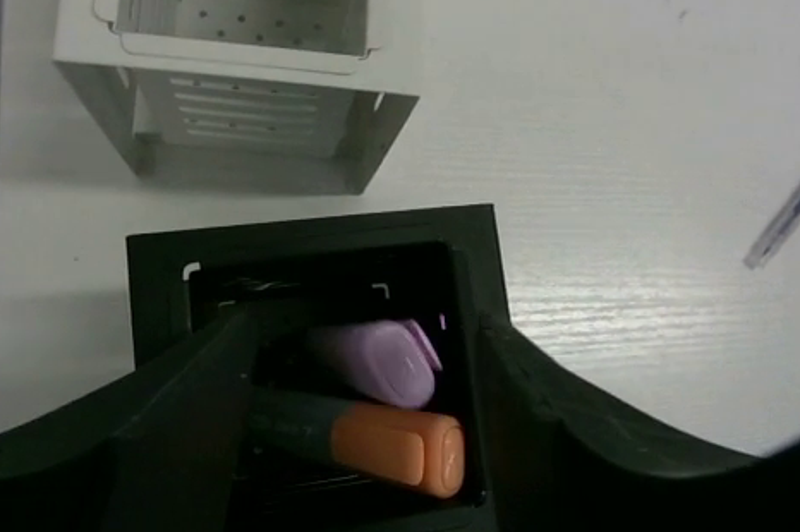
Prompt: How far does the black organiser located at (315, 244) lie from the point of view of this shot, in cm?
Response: roughly 19.1 centimetres

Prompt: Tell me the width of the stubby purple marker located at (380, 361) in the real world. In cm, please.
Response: roughly 2.4 centimetres

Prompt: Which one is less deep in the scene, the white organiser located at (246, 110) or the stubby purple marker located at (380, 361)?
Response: the stubby purple marker

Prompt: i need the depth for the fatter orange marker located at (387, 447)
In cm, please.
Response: roughly 19.3 centimetres

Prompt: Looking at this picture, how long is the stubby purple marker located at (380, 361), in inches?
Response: roughly 1.5 inches

